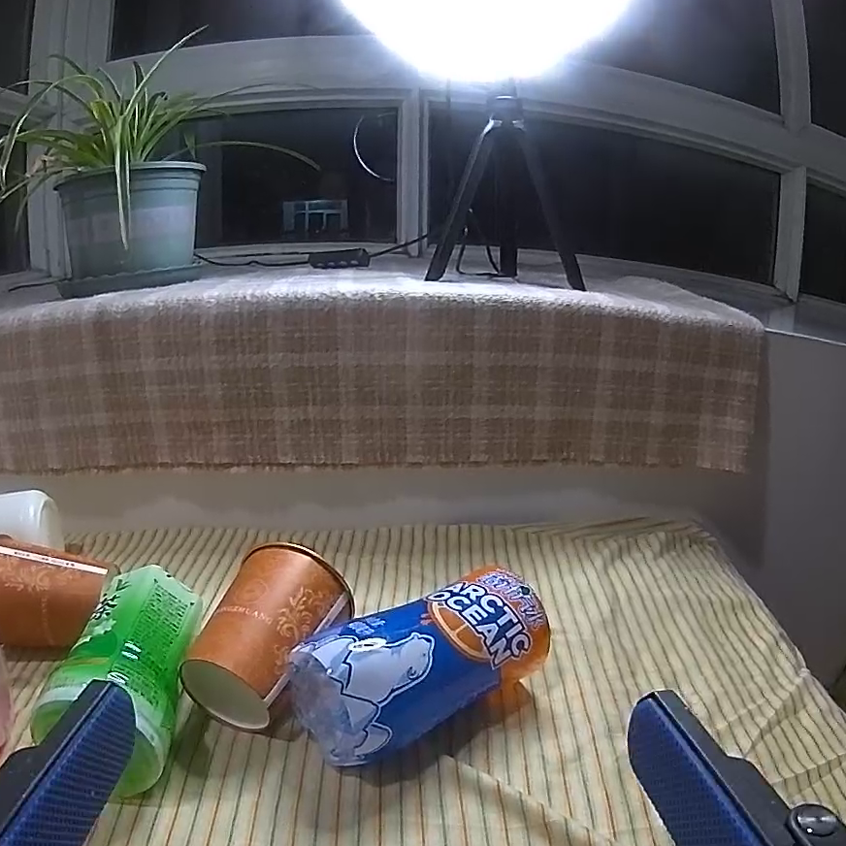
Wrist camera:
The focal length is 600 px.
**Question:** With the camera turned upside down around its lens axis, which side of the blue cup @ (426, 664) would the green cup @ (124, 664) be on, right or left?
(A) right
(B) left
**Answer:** (A) right

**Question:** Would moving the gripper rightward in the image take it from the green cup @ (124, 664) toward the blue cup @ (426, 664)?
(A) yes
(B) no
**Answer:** (A) yes

